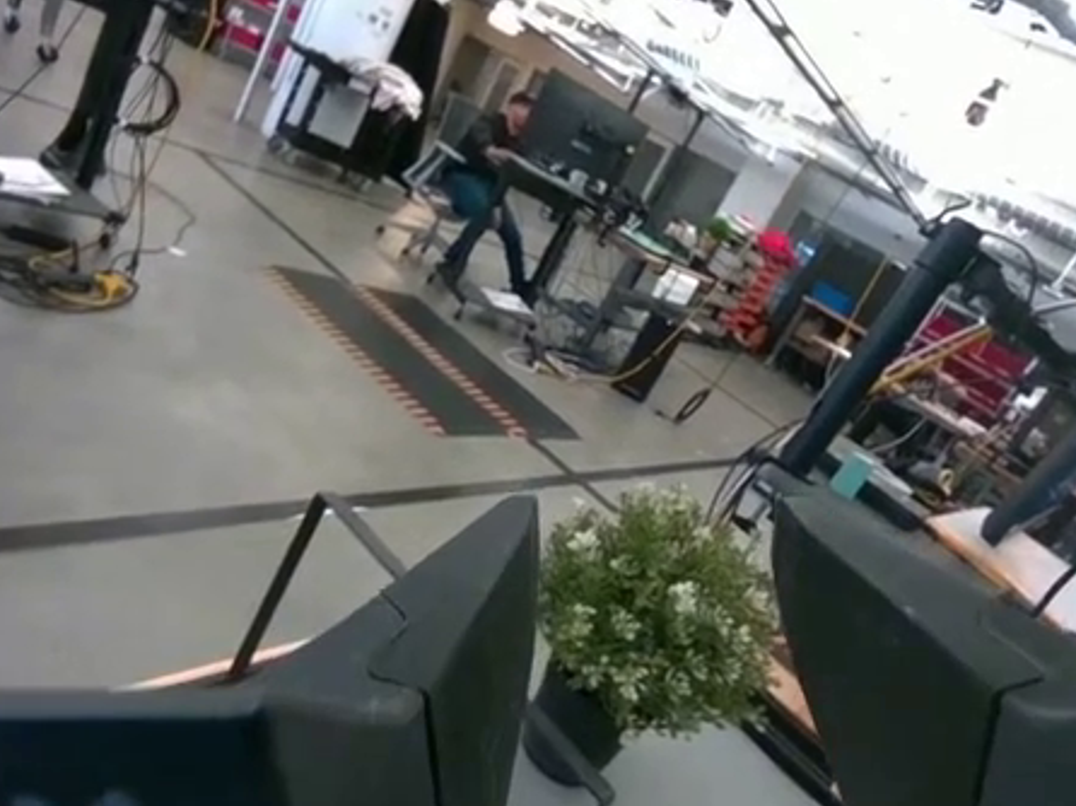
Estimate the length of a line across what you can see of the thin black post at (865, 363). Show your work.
Real size ≈ 37.8 cm
Endpoints: (786, 470), (970, 224)
Size in the image = √((970 - 786)² + (470 - 224)²) = 307 px
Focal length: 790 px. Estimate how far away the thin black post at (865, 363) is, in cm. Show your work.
Depth = focal length · real size / size in the image = 790 · 37.8 / 307 = 97.3 cm
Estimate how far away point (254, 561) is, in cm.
183.2
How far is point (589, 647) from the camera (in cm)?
47.5
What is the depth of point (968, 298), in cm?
102.4
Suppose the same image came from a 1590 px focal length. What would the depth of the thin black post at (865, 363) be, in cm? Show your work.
Depth = focal length · real size / size in the image = 1590 · 37.8 / 307 = 195.8 cm
